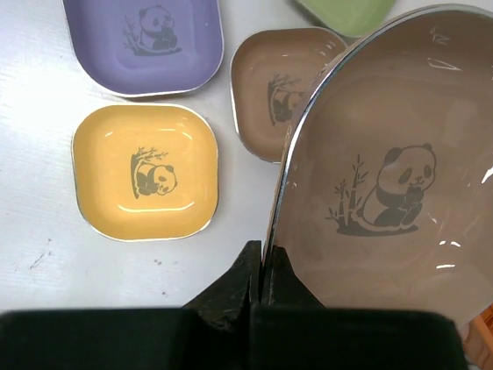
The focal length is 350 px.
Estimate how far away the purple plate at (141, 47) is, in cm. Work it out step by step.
Physical span ≈ 14.3 cm
Edges: (74, 48), (223, 48)
Span in pixels = 223 - 74 = 149 px
Depth = focal length * physical span / span in pixels = 350 * 14.3 / 149 = 33.6 cm
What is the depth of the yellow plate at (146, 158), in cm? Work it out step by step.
Physical span ≈ 14.3 cm
Edges: (75, 172), (217, 172)
Span in pixels = 217 - 75 = 142 px
Depth = focal length * physical span / span in pixels = 350 * 14.3 / 142 = 35.2 cm
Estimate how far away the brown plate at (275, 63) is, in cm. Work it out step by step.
Physical span ≈ 13.7 cm
Edges: (240, 137), (303, 28)
Span in pixels = sqrt((303 - 240)^2 + (137 - 28)^2) = 126 px
Depth = focal length * physical span / span in pixels = 350 * 13.7 / 126 = 38.1 cm
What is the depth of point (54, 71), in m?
0.349
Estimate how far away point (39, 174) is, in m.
0.363
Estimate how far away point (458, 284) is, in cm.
18.5
